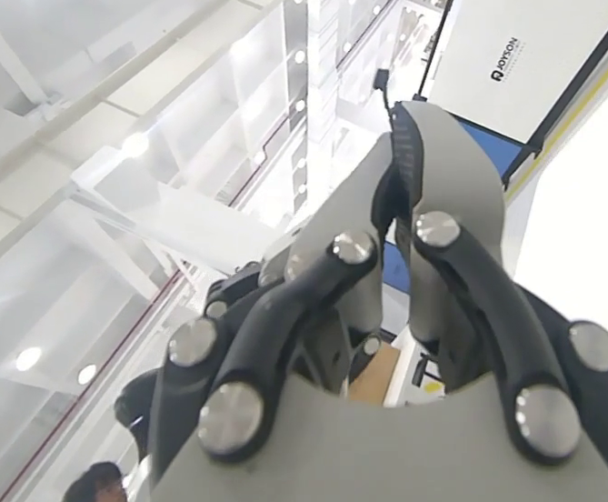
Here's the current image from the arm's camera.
The point at x=6, y=115 further away than the point at x=94, y=314?
no
The point at x=17, y=6 is how far from the camera?
Around 6.71 m.
Which is the more distant of the point at x=551, y=453 and the point at x=500, y=21?
The point at x=500, y=21 is deeper.
how far away is the point at x=528, y=149 from the camera in this shot
2.82 m, roughly.
